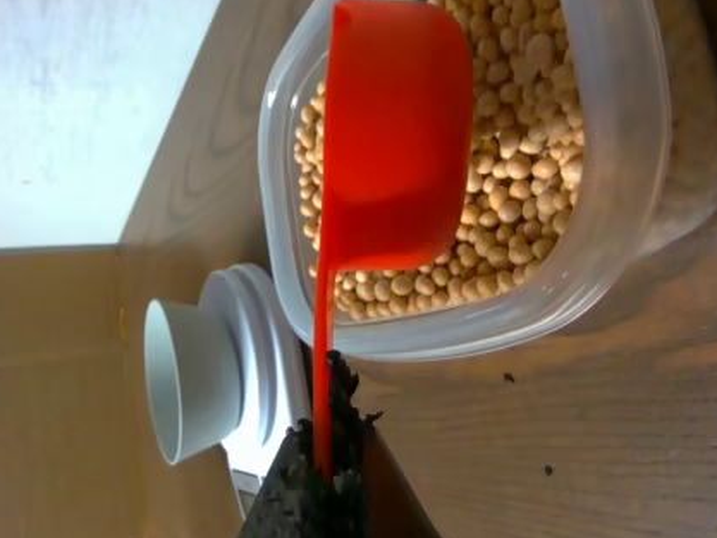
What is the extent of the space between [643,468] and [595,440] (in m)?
0.017

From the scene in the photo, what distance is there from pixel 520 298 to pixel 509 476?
5.13 inches

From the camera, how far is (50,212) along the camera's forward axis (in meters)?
0.900

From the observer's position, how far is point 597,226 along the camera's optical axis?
0.108 meters

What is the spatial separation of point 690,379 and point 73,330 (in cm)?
113.0

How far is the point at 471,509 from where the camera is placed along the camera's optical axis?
248 mm

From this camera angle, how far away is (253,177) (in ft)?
1.454

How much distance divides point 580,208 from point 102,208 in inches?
37.30

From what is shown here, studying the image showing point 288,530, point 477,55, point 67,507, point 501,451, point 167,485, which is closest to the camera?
point 288,530

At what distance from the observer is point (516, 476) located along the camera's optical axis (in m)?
0.225

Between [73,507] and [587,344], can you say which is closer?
[587,344]

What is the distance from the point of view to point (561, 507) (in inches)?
8.16

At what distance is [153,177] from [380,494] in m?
0.779

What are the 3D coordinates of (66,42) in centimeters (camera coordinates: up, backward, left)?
(21.0, -49.4, 27.0)

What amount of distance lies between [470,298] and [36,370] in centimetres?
109.5

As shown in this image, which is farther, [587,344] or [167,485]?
[167,485]

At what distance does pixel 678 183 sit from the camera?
129mm

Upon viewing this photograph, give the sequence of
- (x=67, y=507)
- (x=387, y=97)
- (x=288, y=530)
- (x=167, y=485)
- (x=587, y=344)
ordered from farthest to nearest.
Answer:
(x=67, y=507)
(x=167, y=485)
(x=587, y=344)
(x=387, y=97)
(x=288, y=530)

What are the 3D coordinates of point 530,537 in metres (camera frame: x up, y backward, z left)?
(-0.104, -0.220, -0.066)

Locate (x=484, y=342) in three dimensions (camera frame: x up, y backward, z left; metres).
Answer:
(-0.018, -0.137, -0.030)

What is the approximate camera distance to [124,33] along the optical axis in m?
0.497

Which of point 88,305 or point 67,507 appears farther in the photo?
point 88,305

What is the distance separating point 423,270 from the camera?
18.0 centimetres
